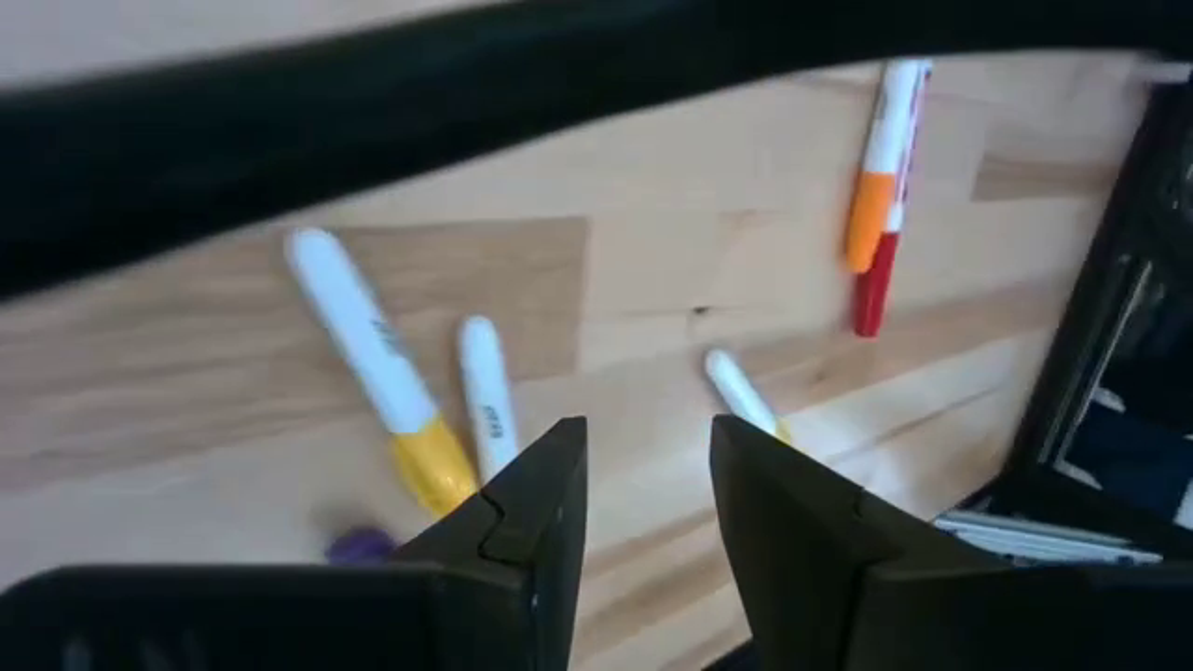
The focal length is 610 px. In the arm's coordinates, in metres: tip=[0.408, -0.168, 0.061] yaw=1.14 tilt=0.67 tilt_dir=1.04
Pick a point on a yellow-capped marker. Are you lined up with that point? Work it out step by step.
Yellow-capped marker: at (383, 381)
Going straight down, the gripper lands at: (495, 343)
Offset right in the picture ≈ -0.030 m
Offset up in the picture ≈ 0.000 m
Picture right, in the arm's axes = (cos(yaw), sin(yaw)) = (cos(1.14), sin(1.14)) = (0.418, 0.909)
Picture up, in the arm's axes = (-sin(yaw), cos(yaw)) = (-0.909, 0.418)
Move = offset right · picture right + offset up · picture up = -0.030 · (0.418, 0.909) + 0.000 · (-0.909, 0.418) = (-0.013, -0.027) m
Target = tip + move = (0.408, -0.168) + (-0.013, -0.027) = (0.395, -0.195) m
Length of the move = √((-0.013)² + (-0.027)²) = 0.030 m
Lined up (within 0.02 m)? 0.030 ≥ 0.02, so no
